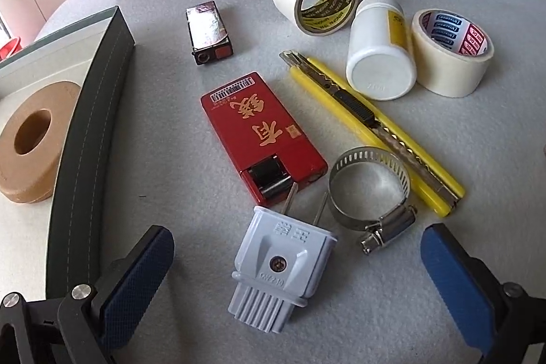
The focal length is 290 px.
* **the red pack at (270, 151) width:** 0.03 meters.
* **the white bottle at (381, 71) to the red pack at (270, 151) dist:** 0.06 meters.
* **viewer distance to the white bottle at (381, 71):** 0.13 meters.
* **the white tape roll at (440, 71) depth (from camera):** 0.14 meters.
